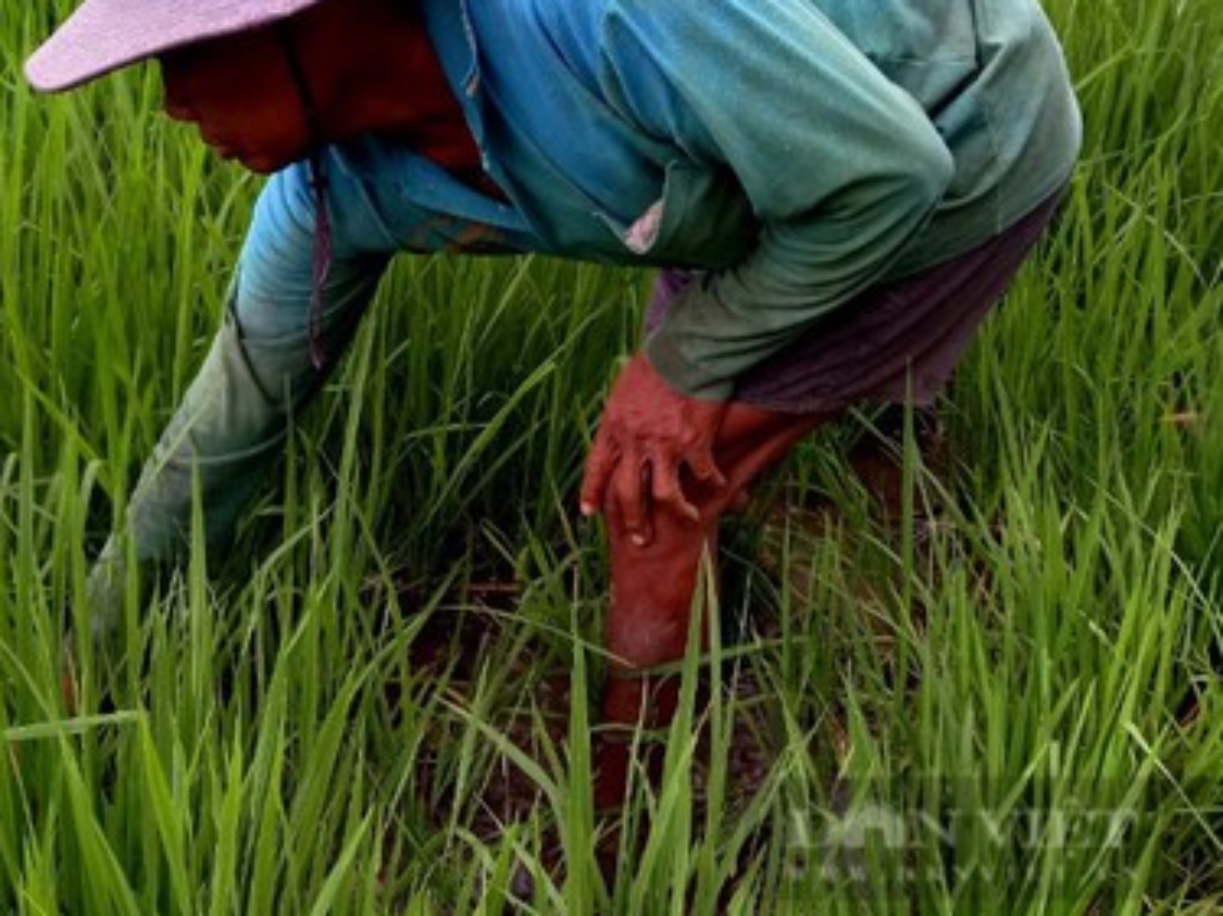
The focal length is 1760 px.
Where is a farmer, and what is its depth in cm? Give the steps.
Location: (565, 135)
Endpoints: (66, 27), (1025, 252)
Apparent size = sqrt((1025 - 66)^2 + (252 - 27)^2) = 985 px
True size: about 76.1 cm
Distance from the camera = focal length * true size / apparent size = 1760 * 76.1 / 985 = 136.0 cm
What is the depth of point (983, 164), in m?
1.480
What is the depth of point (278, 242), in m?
1.500
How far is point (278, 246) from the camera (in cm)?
150.1
